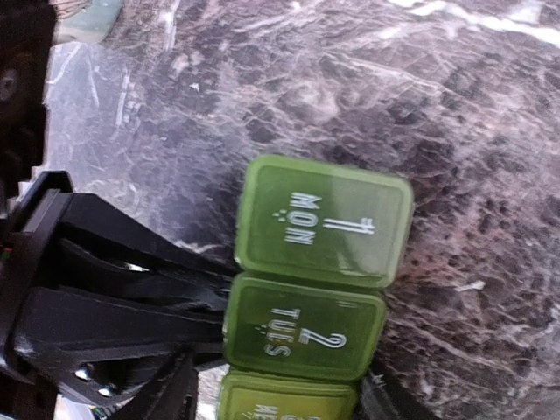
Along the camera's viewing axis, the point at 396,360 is 8.6 centimeters out.
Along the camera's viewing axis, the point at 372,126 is 8.7 centimeters out.
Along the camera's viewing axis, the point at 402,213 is 6.6 centimeters out.
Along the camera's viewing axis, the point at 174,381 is 7.2 centimeters out.
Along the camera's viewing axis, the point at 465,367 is 7.2 centimeters out.
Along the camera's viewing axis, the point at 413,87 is 7.8 centimeters out.
